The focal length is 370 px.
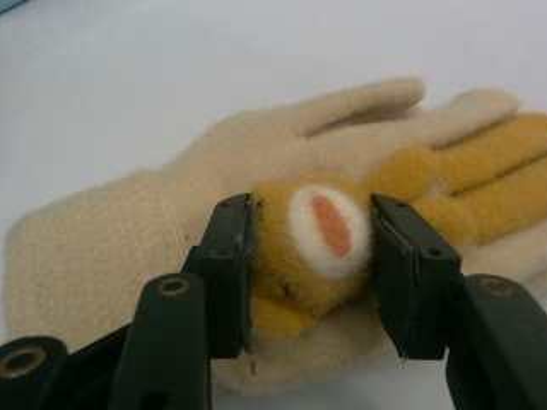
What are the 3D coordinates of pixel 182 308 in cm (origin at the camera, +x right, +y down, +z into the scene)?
(-1.6, 1.8, 6.4)

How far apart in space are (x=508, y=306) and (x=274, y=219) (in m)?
0.053

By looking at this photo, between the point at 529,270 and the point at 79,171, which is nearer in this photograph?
the point at 529,270

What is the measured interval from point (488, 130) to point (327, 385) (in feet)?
0.368

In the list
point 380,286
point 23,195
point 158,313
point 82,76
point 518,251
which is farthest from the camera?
point 82,76

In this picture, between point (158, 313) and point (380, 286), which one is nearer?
point (158, 313)

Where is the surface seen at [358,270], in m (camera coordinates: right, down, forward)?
(0.021, 0.016, 0.091)

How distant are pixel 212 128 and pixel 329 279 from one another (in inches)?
4.16

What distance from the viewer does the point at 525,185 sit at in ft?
0.394

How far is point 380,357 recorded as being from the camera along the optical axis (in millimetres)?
130

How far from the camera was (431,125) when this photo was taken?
0.134 metres

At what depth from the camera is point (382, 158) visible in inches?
4.78

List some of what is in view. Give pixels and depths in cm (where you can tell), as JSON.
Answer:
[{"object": "yellow-tan glove", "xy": [515, 161], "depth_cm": 13.0}, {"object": "cream knit glove", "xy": [88, 248]}]

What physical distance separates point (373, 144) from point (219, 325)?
8.1cm

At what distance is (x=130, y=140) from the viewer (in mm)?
182

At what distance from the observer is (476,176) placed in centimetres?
12.1

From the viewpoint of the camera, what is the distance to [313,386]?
0.419ft

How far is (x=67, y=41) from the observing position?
0.721 ft
